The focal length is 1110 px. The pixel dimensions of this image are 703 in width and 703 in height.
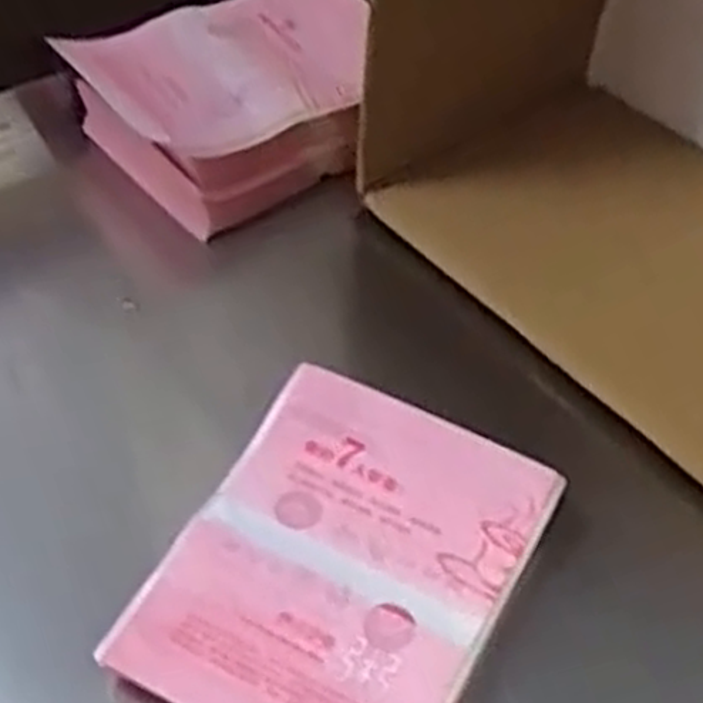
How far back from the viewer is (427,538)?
1.495 feet

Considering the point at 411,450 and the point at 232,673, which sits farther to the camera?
the point at 411,450

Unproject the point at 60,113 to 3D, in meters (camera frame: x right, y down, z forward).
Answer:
(-0.161, -0.131, 0.623)

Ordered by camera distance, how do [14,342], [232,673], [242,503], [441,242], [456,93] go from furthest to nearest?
1. [14,342]
2. [456,93]
3. [441,242]
4. [242,503]
5. [232,673]

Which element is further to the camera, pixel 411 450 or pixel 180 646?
pixel 411 450

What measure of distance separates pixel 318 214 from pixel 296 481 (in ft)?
0.645

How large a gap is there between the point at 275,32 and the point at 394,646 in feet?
1.248

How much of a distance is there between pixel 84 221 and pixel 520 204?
0.854ft

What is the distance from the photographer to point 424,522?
0.458m

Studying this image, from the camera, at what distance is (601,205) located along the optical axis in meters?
0.591

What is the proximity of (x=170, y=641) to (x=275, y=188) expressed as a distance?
10.69 inches

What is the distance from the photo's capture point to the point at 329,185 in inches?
24.18

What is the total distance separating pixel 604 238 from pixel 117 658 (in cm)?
33.0

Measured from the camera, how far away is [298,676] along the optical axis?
408 millimetres

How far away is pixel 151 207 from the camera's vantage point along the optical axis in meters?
0.645

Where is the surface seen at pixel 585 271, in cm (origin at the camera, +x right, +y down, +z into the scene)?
(11.9, -4.0, 58.5)

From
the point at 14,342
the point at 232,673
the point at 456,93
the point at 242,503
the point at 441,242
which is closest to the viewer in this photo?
the point at 232,673

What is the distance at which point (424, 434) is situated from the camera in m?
0.475

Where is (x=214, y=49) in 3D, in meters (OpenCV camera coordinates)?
(-0.076, -0.165, 0.629)

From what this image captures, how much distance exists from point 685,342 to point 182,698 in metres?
0.330

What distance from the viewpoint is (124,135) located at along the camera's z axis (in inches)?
24.37

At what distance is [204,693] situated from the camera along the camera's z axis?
395 mm

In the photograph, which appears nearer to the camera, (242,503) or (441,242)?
(242,503)
